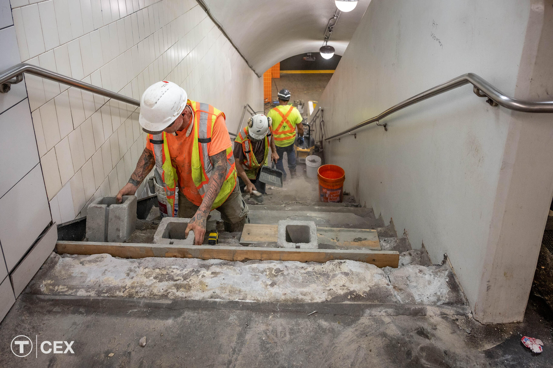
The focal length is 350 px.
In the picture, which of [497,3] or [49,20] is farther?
[49,20]

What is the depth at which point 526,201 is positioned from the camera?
169cm

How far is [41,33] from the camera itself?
6.63ft

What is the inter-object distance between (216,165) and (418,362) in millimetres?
1875

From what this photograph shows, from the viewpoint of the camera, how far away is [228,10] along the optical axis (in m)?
6.01

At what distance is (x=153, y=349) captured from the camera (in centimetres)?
176

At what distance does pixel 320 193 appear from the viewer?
5.83m

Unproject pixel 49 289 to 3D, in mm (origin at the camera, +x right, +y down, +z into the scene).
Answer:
(-1322, 615, 2062)

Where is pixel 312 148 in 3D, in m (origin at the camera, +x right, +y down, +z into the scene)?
(1.07, -1.07, 10.52)

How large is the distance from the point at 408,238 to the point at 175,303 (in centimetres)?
200

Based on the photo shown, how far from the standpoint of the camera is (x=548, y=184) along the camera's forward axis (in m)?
1.67

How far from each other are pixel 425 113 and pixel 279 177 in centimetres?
275

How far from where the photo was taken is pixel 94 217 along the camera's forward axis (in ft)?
8.25

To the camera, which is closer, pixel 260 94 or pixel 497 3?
pixel 497 3

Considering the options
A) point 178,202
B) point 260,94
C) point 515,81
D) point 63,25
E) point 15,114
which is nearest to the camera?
point 515,81

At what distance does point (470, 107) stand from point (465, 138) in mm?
173

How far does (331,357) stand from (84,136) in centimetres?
219

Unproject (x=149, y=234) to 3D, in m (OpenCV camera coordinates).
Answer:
(-1.01, 0.40, 2.81)

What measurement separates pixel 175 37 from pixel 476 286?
4030 millimetres

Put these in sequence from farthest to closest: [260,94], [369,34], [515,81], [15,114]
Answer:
[260,94] > [369,34] > [15,114] > [515,81]

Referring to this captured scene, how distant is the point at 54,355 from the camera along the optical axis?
1.73m

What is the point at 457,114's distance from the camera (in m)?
2.12

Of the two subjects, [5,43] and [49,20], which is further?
[49,20]
